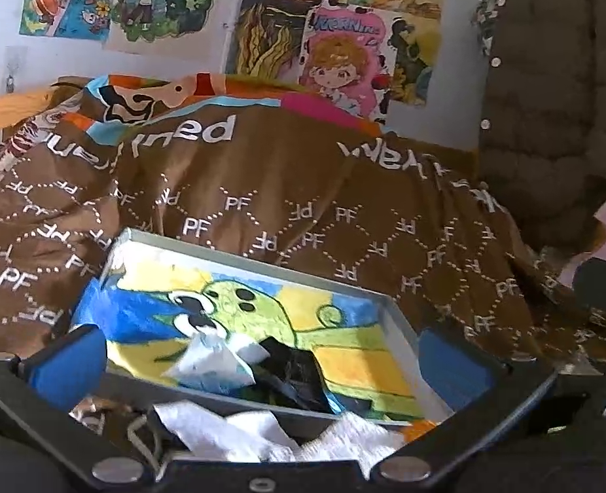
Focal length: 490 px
deeper object, pixel x=296, y=64 vs the crumpled white-and-blue cloth at x=210, y=359 = Pixel x=296, y=64.
deeper object, the brown quilt at x=323, y=192 vs pixel x=540, y=404 = The brown quilt at x=323, y=192.
deeper object, the shallow grey tray at x=251, y=264 vs the dark padded jacket at x=565, y=88 = The dark padded jacket.
deeper object, the dark cloth at x=290, y=376 vs pixel x=261, y=476 = The dark cloth at x=290, y=376.
deeper object, pixel x=0, y=4 vs pixel x=200, y=154 = Pixel x=0, y=4.
deeper object, pixel x=550, y=192 vs pixel x=192, y=182 = Pixel x=550, y=192.
